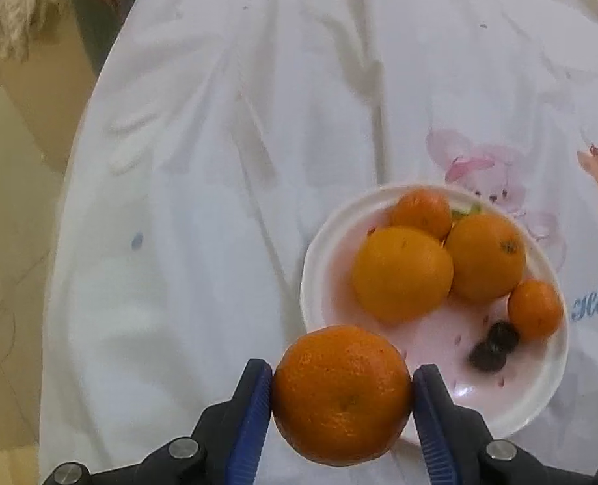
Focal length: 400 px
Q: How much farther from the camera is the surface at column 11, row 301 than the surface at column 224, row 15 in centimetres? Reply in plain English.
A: Roughly 39 centimeters farther from the camera.
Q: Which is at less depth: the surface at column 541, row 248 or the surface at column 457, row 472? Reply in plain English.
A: The surface at column 457, row 472 is nearer.
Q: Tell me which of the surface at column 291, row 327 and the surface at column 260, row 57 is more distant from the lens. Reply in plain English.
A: The surface at column 260, row 57.
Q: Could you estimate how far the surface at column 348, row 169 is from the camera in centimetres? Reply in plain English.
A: The camera is 32 centimeters from the surface at column 348, row 169.
